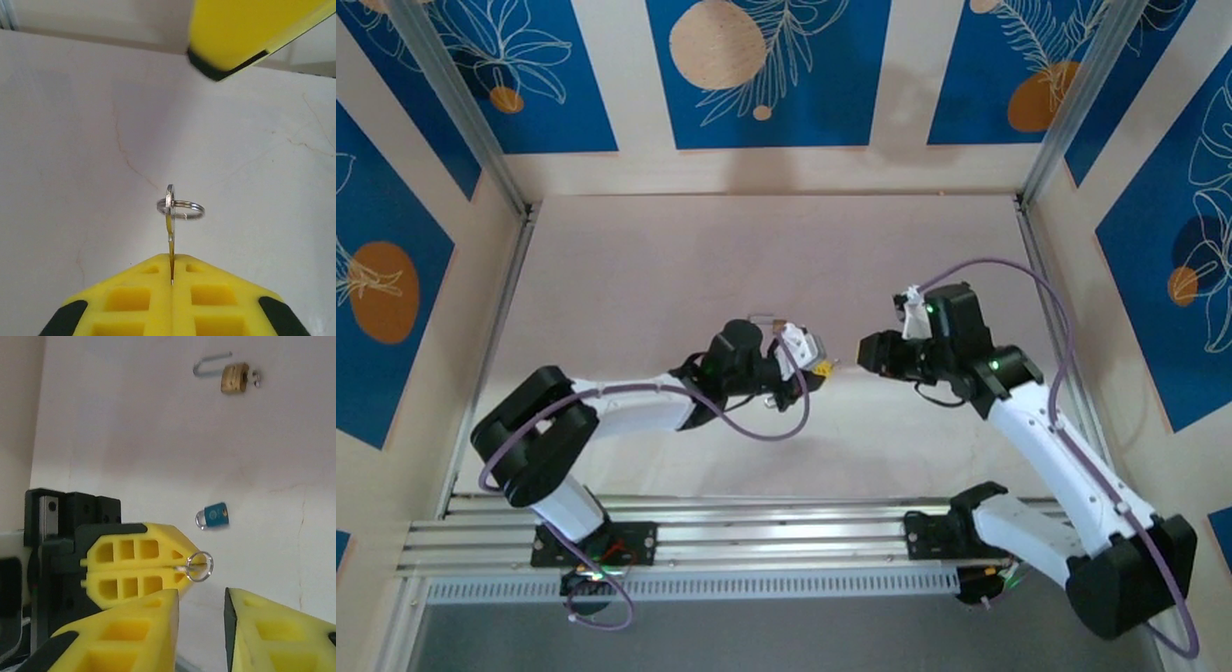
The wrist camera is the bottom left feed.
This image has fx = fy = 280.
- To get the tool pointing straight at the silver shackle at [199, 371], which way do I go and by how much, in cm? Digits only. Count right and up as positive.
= -0.4, 6.7
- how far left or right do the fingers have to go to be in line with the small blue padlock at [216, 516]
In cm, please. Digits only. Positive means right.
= 1.6
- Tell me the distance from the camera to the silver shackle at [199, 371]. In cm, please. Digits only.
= 34.2
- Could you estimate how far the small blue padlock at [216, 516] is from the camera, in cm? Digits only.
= 30.3
